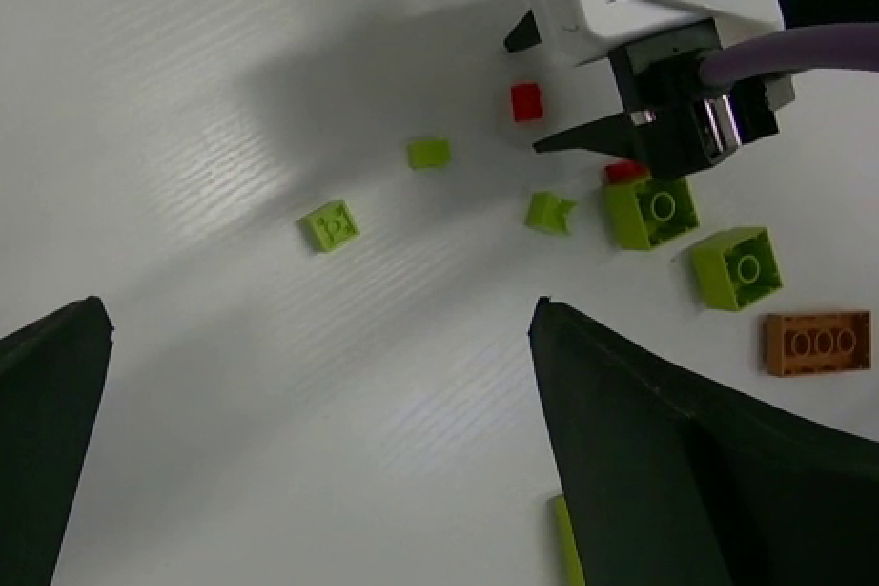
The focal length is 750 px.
To bring the small square yellow-green lego brick at <332, 226> to the orange-brown brick at <803, 344>, is the motion to the right or to the left in the image? right
To get the small square yellow-green lego brick at <332, 226> to the orange-brown brick at <803, 344>, which way does it have to go in the frame: down or up? down
Left or right: which lateral move takes the gripper toward the green brick at <735, 264>? right
If the gripper moves right, does it get farther from the tiny red plastic lego brick at <527, 96>? no
Image-space vertical direction needed to move the tiny red plastic lego brick at <527, 96> onto the green brick at <735, 264>: up or down? down
